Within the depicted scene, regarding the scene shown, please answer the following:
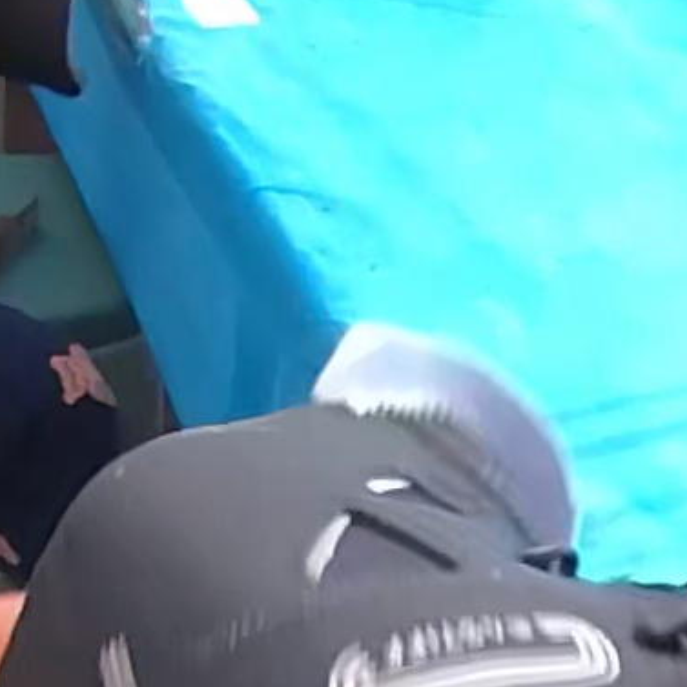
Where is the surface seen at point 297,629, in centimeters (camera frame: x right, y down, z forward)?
(-0.7, 4.5, 17.7)

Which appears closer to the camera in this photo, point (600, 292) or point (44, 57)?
point (600, 292)

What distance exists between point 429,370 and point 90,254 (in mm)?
736

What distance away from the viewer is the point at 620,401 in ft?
1.760

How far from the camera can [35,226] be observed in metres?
1.021

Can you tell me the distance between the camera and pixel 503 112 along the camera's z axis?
0.750 meters

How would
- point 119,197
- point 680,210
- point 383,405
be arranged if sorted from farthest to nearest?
1. point 119,197
2. point 680,210
3. point 383,405

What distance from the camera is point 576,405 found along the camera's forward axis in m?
0.524

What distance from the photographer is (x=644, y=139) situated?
2.487 feet

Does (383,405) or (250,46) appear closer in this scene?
(383,405)

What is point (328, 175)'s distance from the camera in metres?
0.641

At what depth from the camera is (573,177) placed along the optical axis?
702 millimetres

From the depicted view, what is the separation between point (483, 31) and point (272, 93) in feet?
0.747

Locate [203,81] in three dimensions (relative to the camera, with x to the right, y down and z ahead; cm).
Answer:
(-9.1, -17.1, 70.7)

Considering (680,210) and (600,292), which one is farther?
(680,210)

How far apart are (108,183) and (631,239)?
467 millimetres

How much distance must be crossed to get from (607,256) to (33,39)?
41.1 centimetres

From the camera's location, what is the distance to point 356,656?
0.561 feet

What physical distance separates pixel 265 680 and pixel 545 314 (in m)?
0.448

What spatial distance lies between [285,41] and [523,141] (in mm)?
190

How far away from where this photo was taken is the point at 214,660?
0.582 feet

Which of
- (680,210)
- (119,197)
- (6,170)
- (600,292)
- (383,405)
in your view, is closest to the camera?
(383,405)

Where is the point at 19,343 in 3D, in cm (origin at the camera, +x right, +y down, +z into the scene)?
(-24.1, 0.0, 80.6)
